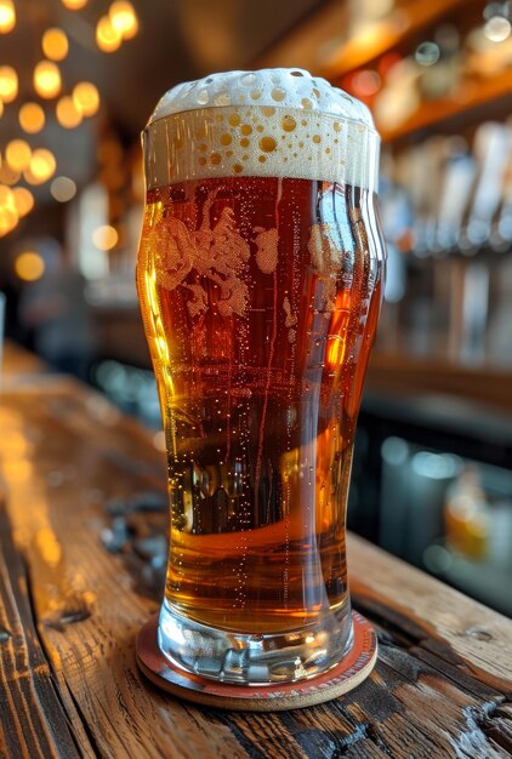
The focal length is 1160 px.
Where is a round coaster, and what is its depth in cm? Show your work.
Pixel: (260, 694)
Edges: (148, 677), (371, 669)
Apparent size = sqrt((371 - 148)^2 + (677 - 669)^2) = 223 px
Real size ≈ 8.8 cm
Distance from the camera = focal length * real size / apparent size = 1160 * 8.8 / 223 = 45.8 cm
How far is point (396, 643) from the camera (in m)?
0.51
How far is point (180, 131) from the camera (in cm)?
47.1
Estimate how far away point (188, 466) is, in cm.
48.8
